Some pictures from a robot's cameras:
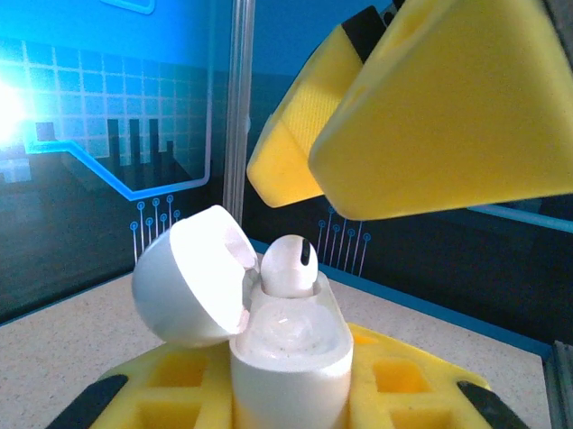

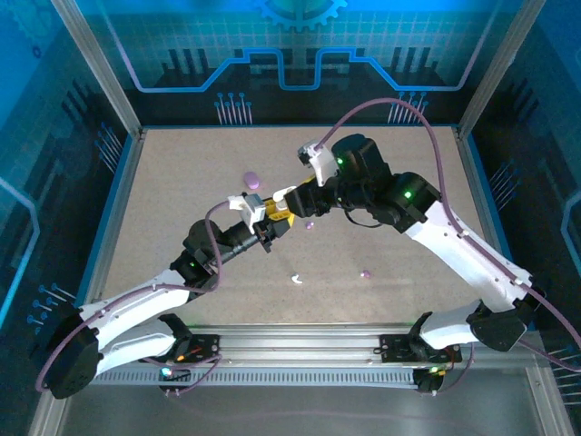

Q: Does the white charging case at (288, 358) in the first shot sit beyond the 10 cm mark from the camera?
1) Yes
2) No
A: 2) No
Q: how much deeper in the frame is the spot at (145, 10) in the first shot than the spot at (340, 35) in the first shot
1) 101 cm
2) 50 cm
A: 2) 50 cm
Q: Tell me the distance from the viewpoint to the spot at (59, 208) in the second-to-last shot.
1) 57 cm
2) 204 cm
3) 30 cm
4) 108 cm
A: 1) 57 cm
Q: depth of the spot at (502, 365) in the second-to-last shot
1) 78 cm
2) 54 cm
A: 2) 54 cm
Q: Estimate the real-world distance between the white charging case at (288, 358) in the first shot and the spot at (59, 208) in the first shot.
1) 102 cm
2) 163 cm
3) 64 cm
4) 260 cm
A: 3) 64 cm
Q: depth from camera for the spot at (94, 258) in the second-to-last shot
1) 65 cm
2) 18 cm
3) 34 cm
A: 1) 65 cm
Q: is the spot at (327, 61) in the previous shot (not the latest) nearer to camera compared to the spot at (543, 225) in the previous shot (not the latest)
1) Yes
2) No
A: 1) Yes
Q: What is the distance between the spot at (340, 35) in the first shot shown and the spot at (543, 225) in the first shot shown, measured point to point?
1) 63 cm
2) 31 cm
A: 1) 63 cm
